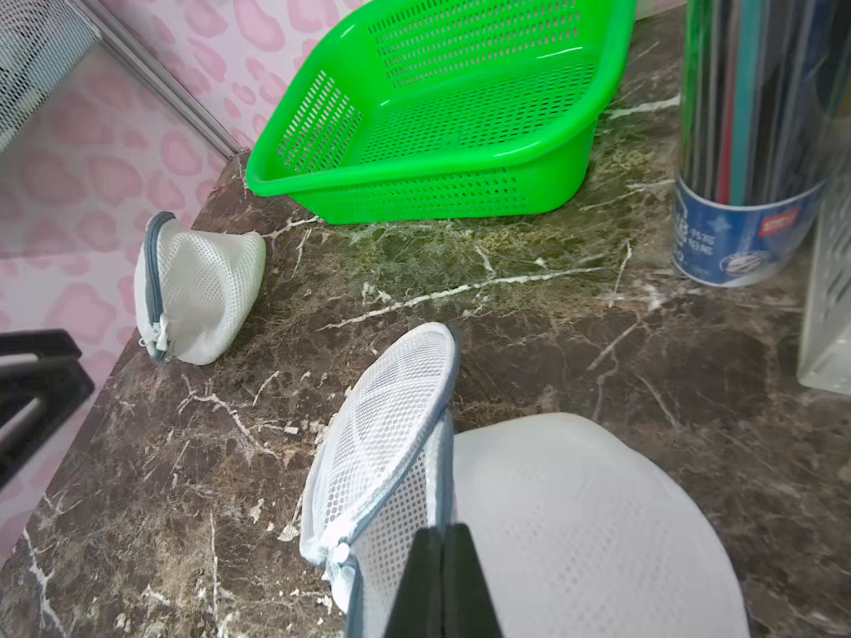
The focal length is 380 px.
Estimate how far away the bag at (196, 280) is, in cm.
41.8
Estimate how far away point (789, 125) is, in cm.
14.8
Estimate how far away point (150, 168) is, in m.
0.65
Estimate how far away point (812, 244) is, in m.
0.23
